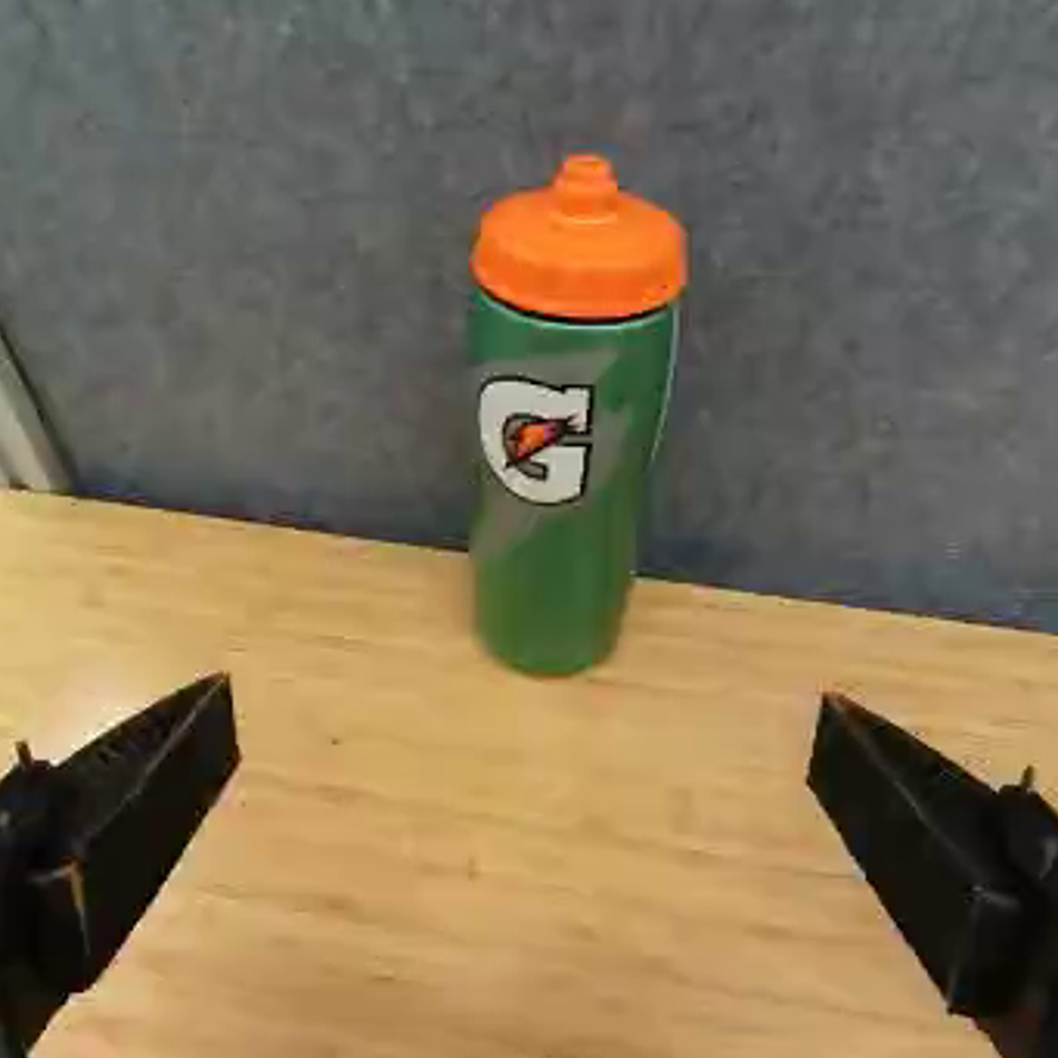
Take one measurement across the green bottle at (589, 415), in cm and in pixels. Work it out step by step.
Physical span ≈ 6.6 cm
Endpoints: (477, 409), (663, 419)
Span in pixels = √((663 − 477)² + (419 − 409)²) = 186 px
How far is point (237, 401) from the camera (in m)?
0.401
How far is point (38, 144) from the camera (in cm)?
32.3
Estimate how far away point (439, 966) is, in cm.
26.4
